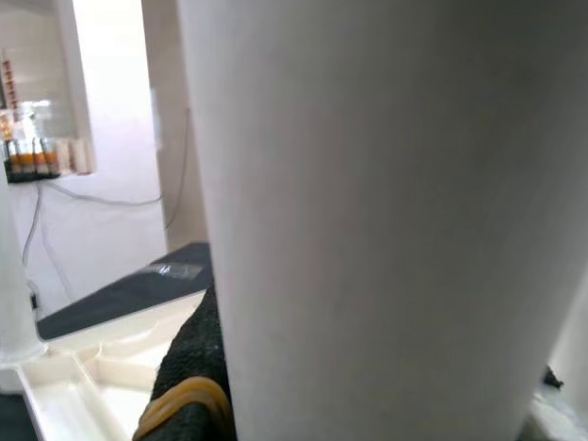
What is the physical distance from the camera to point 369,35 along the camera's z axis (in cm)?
4.1

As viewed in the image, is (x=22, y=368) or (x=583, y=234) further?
(x=22, y=368)

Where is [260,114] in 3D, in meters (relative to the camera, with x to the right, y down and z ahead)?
(-0.004, -0.014, 0.048)

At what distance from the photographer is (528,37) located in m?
0.04

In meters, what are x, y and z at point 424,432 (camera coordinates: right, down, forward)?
(0.021, 0.034, 0.061)

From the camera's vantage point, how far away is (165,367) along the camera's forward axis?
6.7 cm

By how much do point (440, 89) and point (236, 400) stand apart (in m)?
0.06

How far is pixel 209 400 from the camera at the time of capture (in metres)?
0.06

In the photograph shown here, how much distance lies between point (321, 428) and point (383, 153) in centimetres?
4.6

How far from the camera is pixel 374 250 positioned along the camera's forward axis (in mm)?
49

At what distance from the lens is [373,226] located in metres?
0.05

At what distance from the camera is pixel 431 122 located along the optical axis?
0.04m

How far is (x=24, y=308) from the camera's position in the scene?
0.40 m

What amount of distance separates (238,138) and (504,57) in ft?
0.11

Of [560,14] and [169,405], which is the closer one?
[560,14]

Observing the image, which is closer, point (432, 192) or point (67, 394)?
point (432, 192)

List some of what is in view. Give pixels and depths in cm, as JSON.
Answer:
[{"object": "leg", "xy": [371, 231], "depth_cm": 4.8}]
